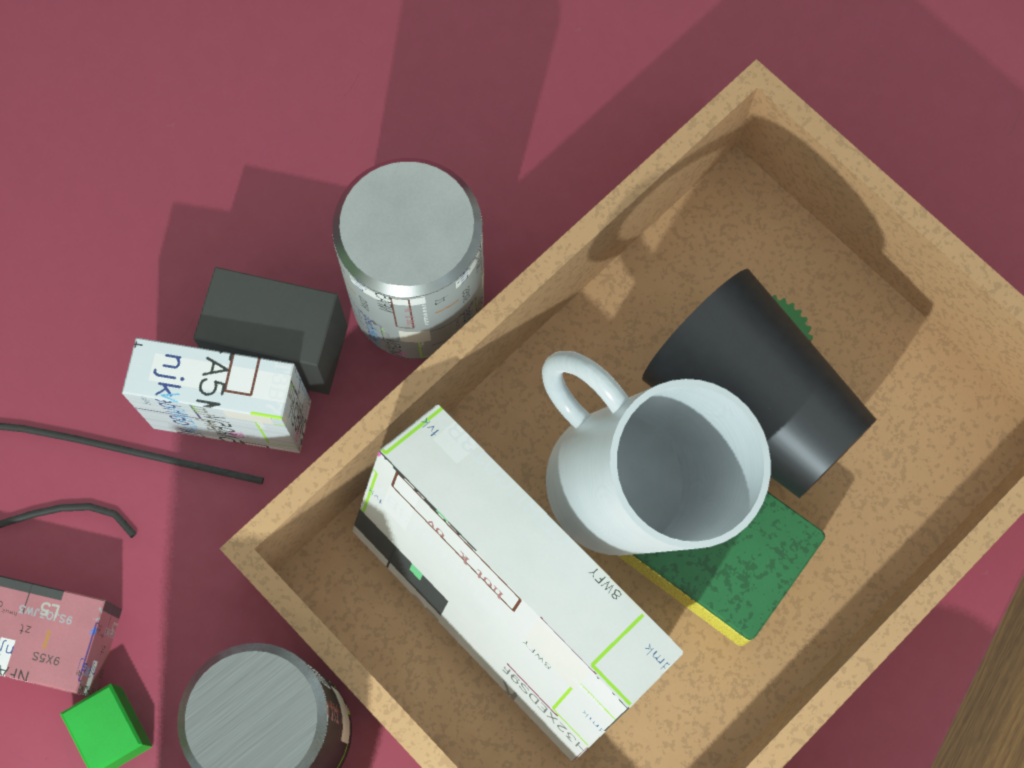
Prompt: distance camera pixel (329, 765)
A) 135.5 centimeters
B) 260.3 centimeters
C) 70.6 centimeters
D) 36.7 centimeters
Response: C)

Prompt: Which one is deeper in the image, the can located at (410, 254) or pixel (823, 264)?
A) pixel (823, 264)
B) the can located at (410, 254)
Response: A)

Prompt: How far does the camera sit from the block located at (274, 324)?
A) 125.5 centimeters
B) 76.7 centimeters
Response: B)

Prompt: Estimate the distance between the camera and the mug located at (663, 463).
A) 75.7 centimeters
B) 392.5 centimeters
C) 131.0 centimeters
D) 226.8 centimeters
Response: A)

Prompt: Depth of pixel (791, 48) from the viewer?
A) 155.6 centimeters
B) 276.2 centimeters
C) 87.7 centimeters
Response: C)

